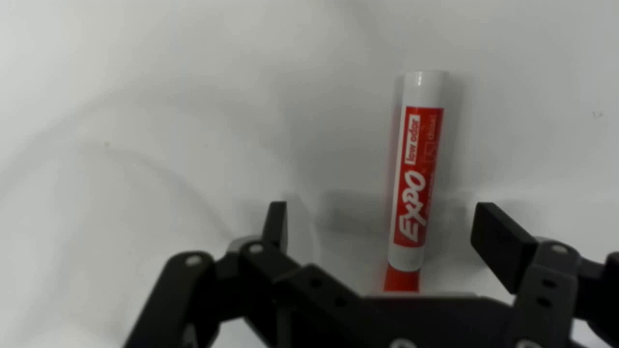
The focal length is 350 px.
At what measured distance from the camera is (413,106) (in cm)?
15.1

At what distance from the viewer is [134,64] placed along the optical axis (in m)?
0.160

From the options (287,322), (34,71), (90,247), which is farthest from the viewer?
(90,247)

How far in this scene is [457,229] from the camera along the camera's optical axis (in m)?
0.178

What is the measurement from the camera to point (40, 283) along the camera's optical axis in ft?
0.618

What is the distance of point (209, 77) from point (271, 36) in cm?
3.3

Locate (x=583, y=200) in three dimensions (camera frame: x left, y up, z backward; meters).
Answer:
(-0.132, -0.013, -0.172)

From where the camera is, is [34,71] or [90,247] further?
[90,247]

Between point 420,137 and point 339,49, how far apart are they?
0.053 meters

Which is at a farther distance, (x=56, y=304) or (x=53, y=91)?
(x=56, y=304)

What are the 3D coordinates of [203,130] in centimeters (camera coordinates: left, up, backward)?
(5.1, 2.1, -16.7)

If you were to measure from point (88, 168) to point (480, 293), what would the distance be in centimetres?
20.8

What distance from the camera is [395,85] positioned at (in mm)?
161

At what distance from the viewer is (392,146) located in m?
0.168

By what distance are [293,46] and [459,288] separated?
0.147 meters

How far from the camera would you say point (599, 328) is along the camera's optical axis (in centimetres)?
11.4

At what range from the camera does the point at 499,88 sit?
0.160m

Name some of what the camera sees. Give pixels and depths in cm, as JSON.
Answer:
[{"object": "marker", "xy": [418, 179], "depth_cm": 15.5}]
